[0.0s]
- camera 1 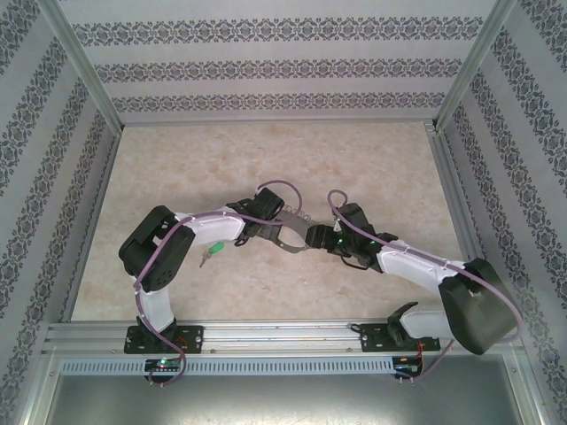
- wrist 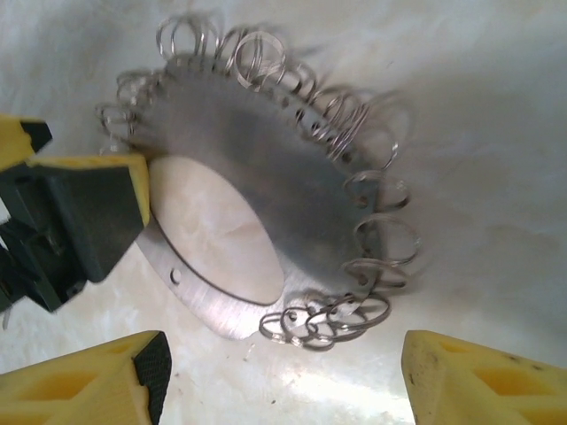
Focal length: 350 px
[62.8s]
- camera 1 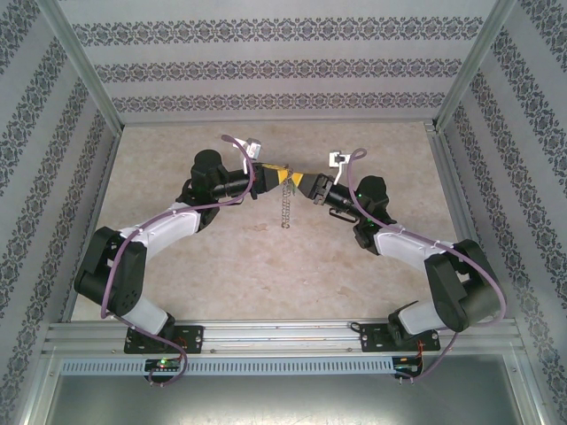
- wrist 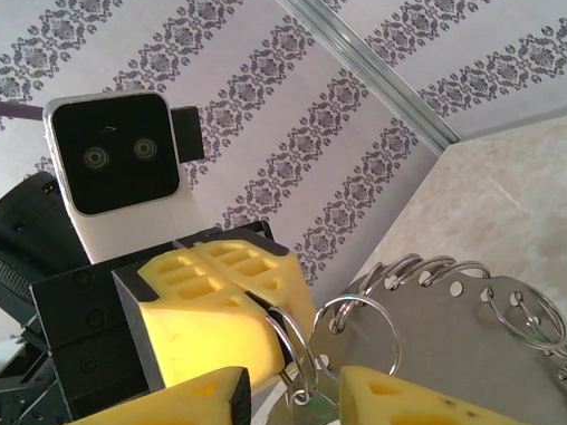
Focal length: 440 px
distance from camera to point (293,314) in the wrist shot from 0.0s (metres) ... 0.146
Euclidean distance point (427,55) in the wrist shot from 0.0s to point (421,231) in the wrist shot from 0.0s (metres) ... 0.061
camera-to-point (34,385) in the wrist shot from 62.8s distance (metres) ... 0.242
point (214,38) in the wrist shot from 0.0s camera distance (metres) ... 0.176
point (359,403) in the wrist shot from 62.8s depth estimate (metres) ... 0.072
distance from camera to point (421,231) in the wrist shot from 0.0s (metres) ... 0.119
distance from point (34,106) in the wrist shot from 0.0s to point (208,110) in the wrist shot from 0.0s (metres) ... 0.208
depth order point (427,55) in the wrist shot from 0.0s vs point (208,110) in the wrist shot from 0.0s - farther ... point (208,110) in the wrist shot from 0.0s
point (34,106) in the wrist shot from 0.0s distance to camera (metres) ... 0.289
